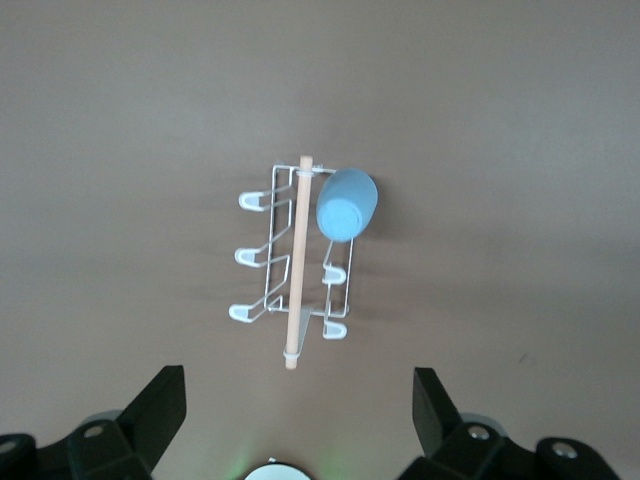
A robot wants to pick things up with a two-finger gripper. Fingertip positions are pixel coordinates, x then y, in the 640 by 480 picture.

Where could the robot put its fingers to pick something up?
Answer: [[256, 183], [257, 216]]

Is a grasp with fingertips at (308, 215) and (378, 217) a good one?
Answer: Yes

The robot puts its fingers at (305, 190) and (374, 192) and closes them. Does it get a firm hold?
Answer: No

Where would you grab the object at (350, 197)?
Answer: [[312, 213], [373, 216]]

